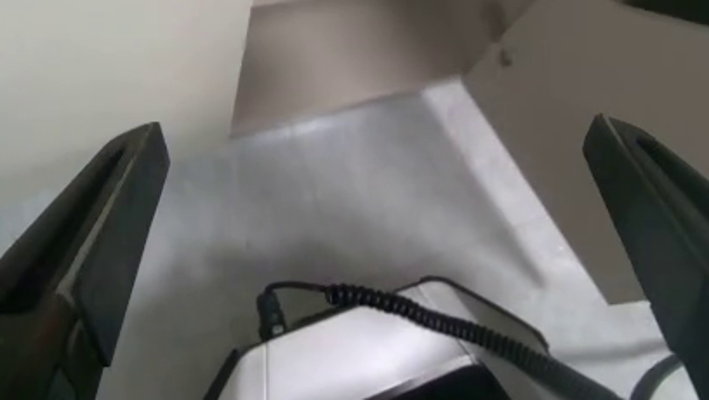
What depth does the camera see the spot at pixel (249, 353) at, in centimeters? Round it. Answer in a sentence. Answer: From the lens, the spot at pixel (249, 353) is about 56 cm away.
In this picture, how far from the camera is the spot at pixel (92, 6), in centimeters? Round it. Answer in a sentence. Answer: Relative to the camera, the spot at pixel (92, 6) sits at a depth of 37 cm.
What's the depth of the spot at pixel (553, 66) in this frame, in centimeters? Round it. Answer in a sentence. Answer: The spot at pixel (553, 66) lies at roughly 66 cm from the camera.
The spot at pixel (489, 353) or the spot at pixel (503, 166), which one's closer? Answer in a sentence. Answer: Of the spot at pixel (489, 353) and the spot at pixel (503, 166), the one nearer the lens is the spot at pixel (489, 353).
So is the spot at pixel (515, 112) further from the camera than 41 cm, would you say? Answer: yep
